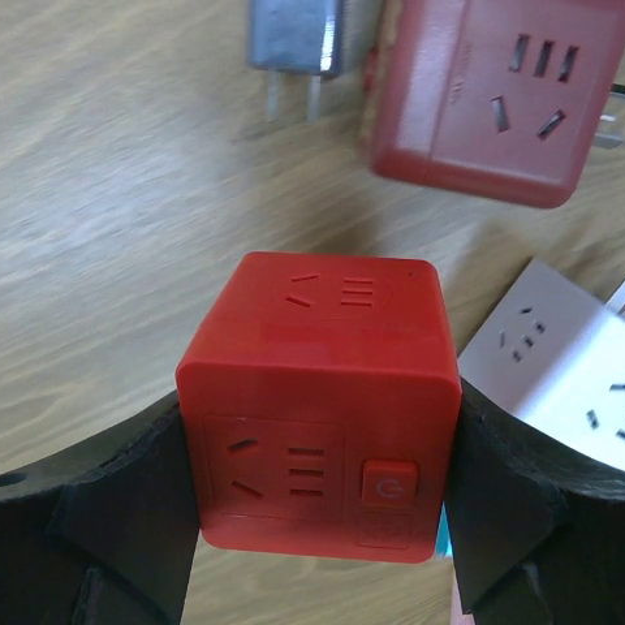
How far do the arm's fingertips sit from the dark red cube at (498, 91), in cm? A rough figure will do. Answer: 9 cm
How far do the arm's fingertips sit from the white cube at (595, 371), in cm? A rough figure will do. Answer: 8 cm
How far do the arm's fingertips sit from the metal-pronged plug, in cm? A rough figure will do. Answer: 10 cm
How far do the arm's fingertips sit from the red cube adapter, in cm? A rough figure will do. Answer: 4 cm
